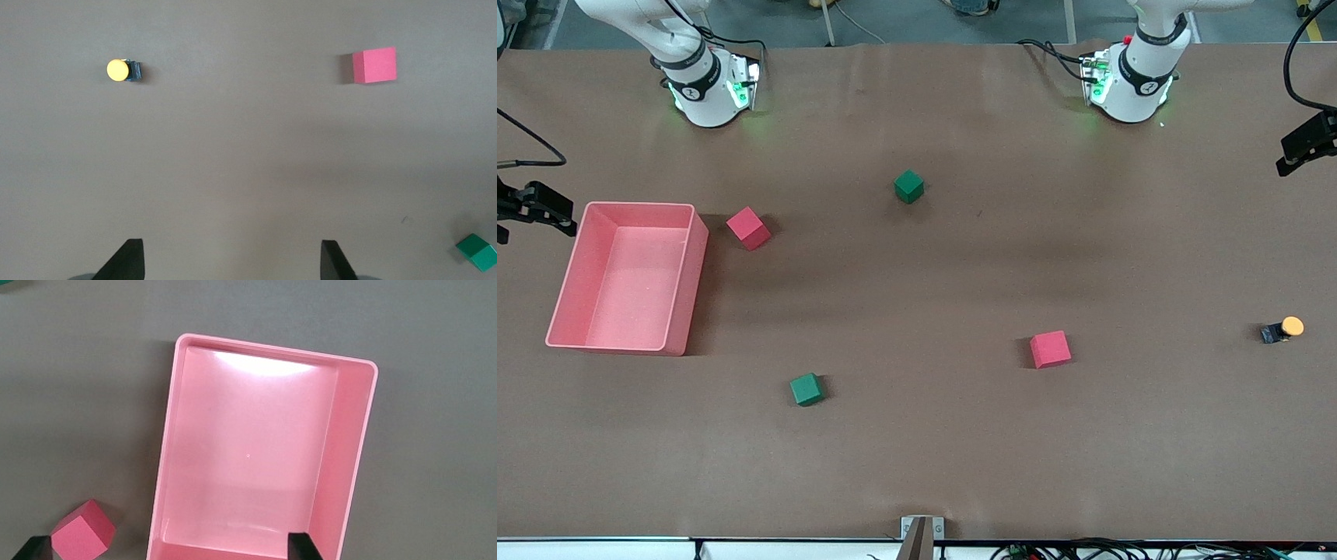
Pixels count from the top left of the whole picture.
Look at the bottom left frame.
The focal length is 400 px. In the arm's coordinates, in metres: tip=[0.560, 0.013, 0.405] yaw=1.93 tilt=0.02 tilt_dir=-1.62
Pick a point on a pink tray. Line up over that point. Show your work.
Pink tray: at (349, 457)
Spot straight below the gripper: (191, 406)
Gap right in the image: about 0.199 m
Gap up in the image: about -0.058 m
Image right, in the arm's axes = (cos(yaw), sin(yaw)) = (cos(1.93), sin(1.93)) = (-0.352, 0.936)
Image up, in the arm's axes = (-sin(yaw), cos(yaw)) = (-0.936, -0.352)
Move = gap right * image right + gap up * image up = 0.199 * (-0.352, 0.936) + (-0.058) * (-0.936, -0.352) = (-0.016, 0.207) m
Target = tip + move = (0.560, 0.013) + (-0.016, 0.207) = (0.544, 0.220) m
Distance to move = sqrt((-0.016)^2 + 0.207^2) = 0.208 m
Lined up before the move (within 0.02 m)? 0.208 >= 0.02, so no
